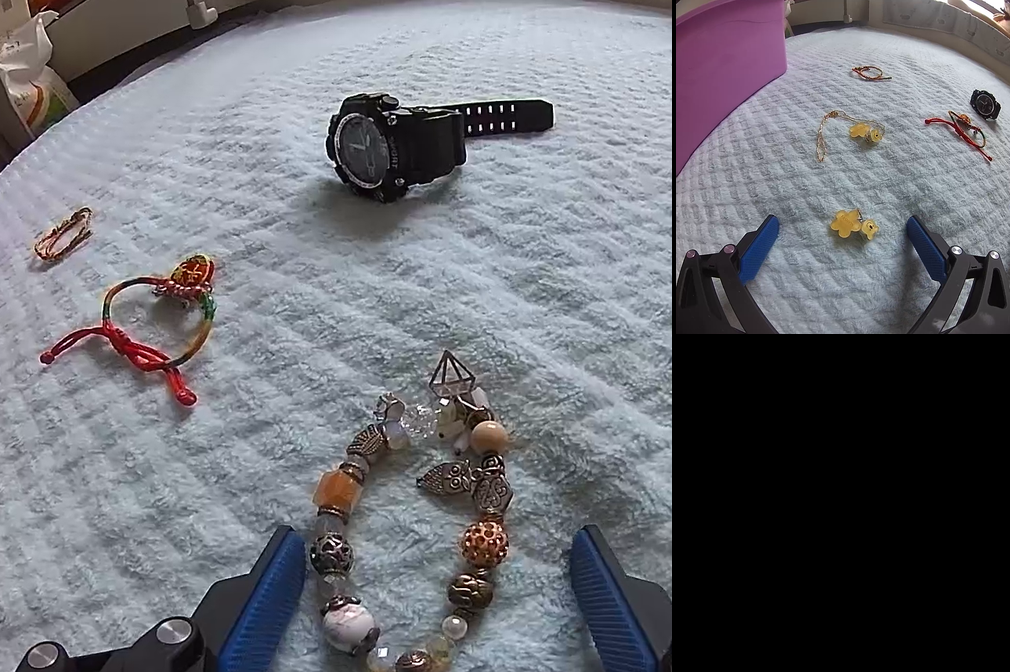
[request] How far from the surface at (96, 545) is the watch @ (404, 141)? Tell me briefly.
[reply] It's about 7.6in.
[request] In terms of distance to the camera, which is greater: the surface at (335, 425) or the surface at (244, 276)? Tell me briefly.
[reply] It would be the surface at (244, 276).
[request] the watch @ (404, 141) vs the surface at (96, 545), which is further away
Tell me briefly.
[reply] The watch @ (404, 141) is further.
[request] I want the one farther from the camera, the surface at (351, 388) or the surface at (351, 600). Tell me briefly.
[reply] The surface at (351, 388) is further.
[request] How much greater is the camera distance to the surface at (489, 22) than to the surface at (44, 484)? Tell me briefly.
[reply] My estimate is 15.5in.
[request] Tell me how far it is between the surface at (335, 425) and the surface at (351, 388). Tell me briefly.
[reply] Around 0.5in.
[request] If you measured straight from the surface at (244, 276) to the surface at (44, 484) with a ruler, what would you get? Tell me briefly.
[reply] Looks like 4.5in.
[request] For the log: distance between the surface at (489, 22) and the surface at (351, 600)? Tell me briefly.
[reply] 27.5in
